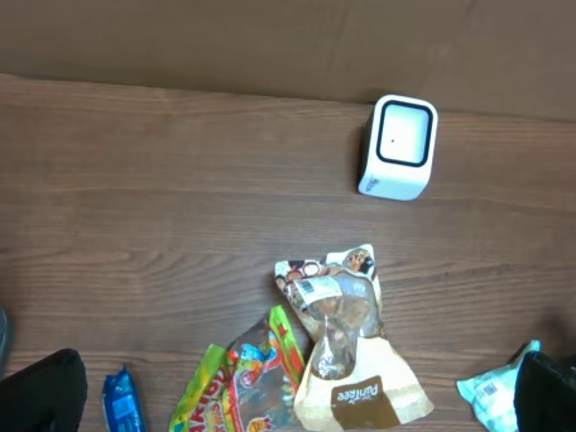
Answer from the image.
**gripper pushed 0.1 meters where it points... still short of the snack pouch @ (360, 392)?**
yes

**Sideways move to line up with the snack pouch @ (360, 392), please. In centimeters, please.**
right: 7.3 centimeters

